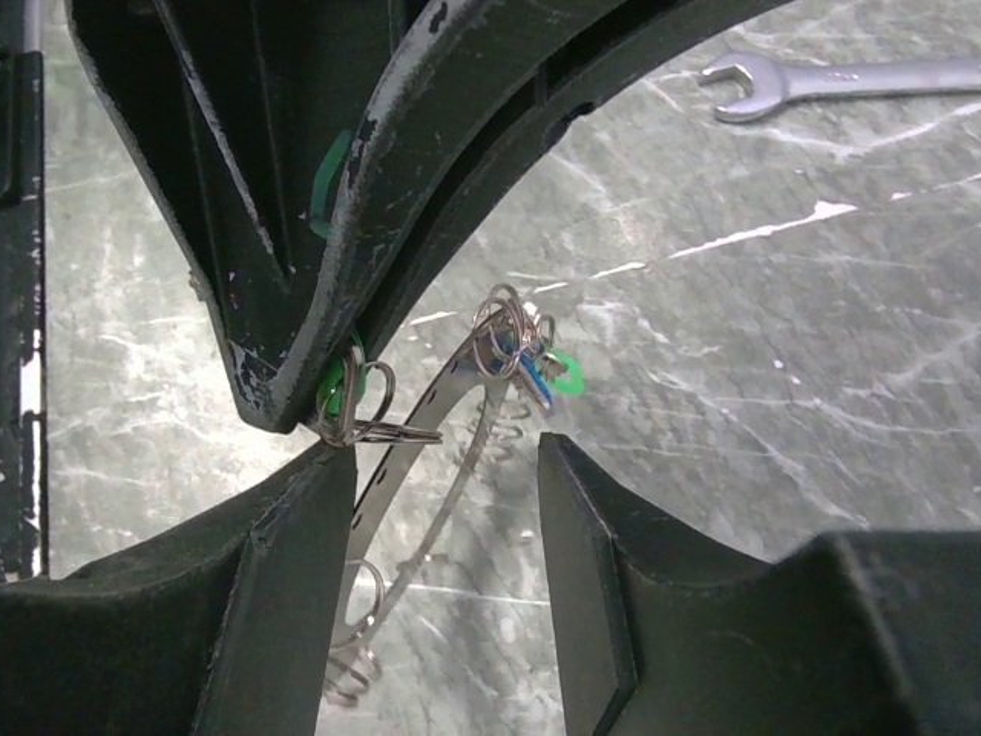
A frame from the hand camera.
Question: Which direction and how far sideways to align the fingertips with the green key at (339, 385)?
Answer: Left 19 mm.

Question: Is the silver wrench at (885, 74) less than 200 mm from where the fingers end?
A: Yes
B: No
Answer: B

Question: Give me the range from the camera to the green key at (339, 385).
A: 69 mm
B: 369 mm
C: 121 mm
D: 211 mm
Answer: C

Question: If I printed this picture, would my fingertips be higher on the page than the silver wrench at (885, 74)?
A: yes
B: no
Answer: B

